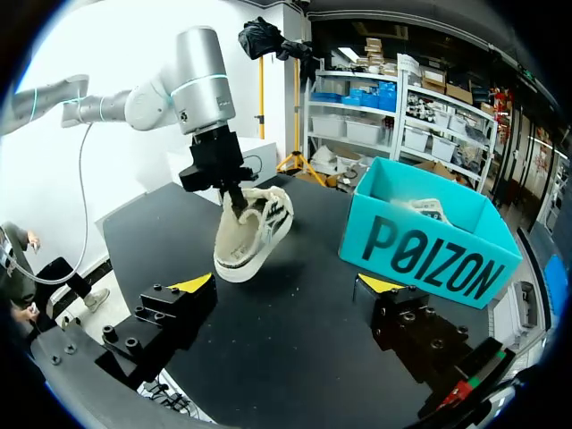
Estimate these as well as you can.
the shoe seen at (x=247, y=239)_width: 116 millimeters
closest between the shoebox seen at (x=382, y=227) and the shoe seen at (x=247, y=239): the shoebox
